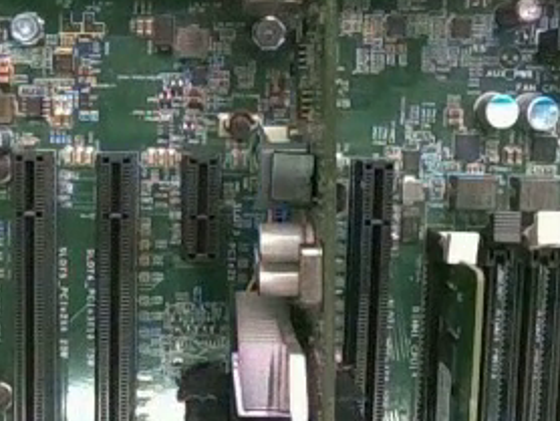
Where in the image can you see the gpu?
[270,395]

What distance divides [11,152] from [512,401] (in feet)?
0.452

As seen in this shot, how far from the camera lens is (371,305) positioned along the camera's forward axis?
197mm

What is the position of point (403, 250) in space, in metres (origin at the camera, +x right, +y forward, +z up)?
(0.030, 0.200, -0.010)

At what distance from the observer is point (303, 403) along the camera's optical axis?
121 mm

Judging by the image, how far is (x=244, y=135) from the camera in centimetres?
19.2

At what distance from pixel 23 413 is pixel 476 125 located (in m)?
0.133

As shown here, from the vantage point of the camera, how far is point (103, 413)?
7.86 inches

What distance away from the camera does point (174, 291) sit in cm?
19.8

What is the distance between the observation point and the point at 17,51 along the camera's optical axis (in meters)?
0.187

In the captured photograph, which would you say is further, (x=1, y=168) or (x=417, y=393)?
(x=417, y=393)

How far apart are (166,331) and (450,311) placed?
6.9cm

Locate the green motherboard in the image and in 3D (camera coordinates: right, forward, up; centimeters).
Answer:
[127,71], at (-3.7, 19.0, 3.4)

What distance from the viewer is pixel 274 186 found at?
138 millimetres

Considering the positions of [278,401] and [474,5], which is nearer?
[278,401]

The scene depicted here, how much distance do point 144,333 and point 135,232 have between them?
2.5cm

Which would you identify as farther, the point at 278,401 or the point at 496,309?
the point at 496,309

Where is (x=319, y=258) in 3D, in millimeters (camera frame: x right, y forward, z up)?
(6, 128, -8)

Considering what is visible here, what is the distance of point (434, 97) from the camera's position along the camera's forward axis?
0.642 feet
